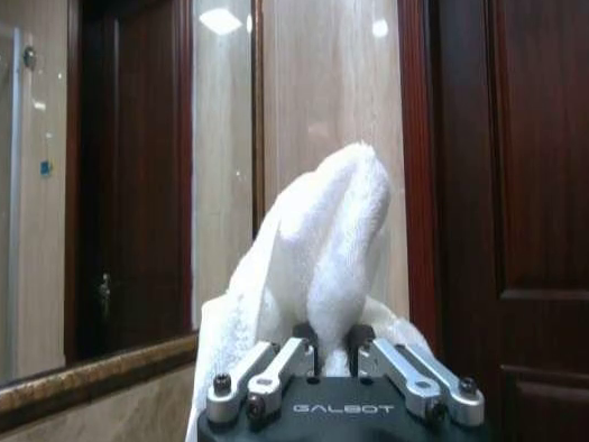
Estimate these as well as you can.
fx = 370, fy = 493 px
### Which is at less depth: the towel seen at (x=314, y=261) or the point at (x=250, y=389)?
the point at (x=250, y=389)

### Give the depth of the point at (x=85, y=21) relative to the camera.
165.9 cm

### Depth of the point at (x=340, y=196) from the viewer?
22.2 cm

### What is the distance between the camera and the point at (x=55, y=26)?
174.9 cm

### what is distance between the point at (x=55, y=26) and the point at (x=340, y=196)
201.7 cm

